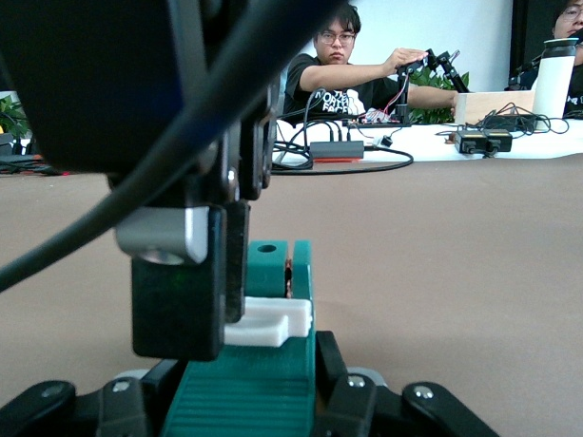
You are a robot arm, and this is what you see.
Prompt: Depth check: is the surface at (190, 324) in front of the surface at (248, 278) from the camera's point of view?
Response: Yep.

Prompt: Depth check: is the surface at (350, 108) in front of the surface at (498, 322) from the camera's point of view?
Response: Nope.

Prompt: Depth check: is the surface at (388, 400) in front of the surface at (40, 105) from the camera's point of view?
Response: Nope.

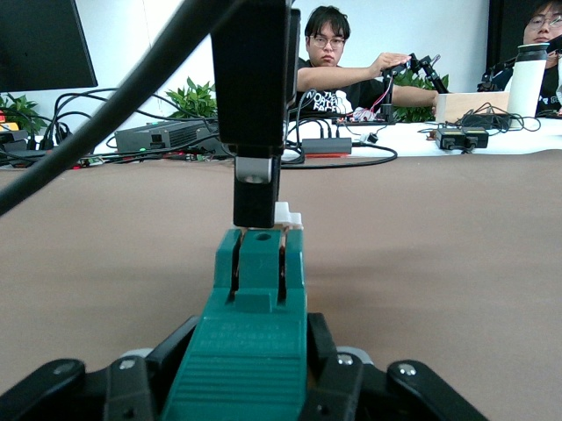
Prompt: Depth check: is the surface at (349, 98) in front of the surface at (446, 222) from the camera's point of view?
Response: Nope.

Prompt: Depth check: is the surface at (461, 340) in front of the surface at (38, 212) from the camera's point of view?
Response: Yep.

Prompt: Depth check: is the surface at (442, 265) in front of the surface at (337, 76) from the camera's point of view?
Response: Yep.

